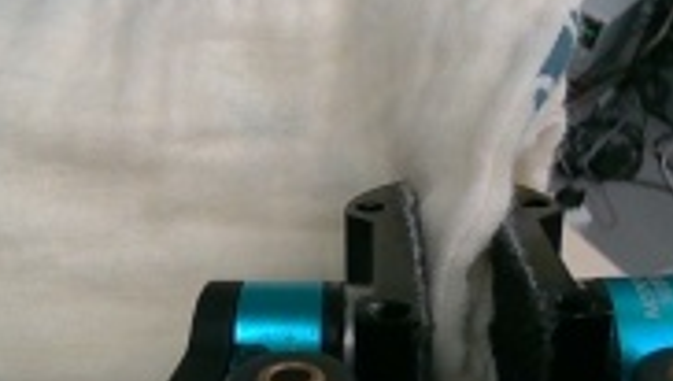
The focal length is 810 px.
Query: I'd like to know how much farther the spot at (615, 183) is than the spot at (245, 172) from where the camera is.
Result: ~1318 millimeters
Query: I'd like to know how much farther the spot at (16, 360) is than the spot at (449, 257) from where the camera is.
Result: ~29 millimeters
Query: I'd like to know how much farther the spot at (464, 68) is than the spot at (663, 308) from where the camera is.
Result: ~34 millimeters
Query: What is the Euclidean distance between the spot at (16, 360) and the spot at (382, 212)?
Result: ~68 millimeters
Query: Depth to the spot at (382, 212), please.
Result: ~98 millimeters
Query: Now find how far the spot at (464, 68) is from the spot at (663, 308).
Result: ~47 millimeters
